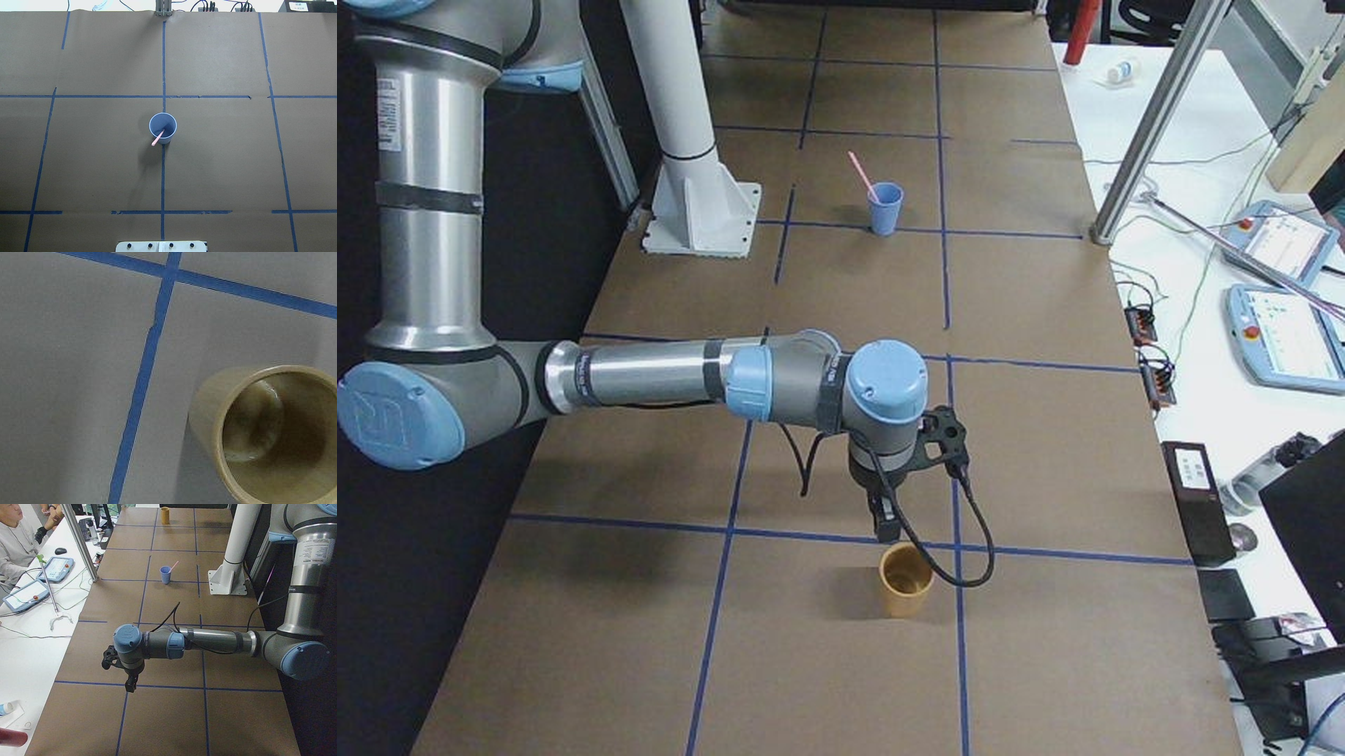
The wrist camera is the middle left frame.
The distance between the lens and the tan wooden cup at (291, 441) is 36.7 cm.
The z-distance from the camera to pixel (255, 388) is 38.5 cm.
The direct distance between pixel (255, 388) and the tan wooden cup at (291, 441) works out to 4.9 cm.
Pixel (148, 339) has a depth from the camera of 37.9 cm.
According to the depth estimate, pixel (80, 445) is 37.7 cm from the camera.
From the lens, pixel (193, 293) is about 38.0 cm away.
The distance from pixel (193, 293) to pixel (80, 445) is 15.1 cm.
